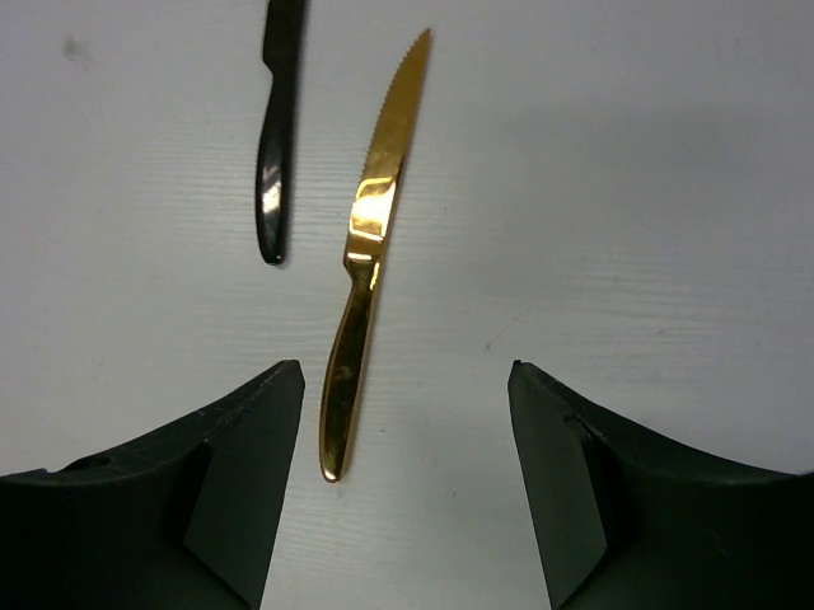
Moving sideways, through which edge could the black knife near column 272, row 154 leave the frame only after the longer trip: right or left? right
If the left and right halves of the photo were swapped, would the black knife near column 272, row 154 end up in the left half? no
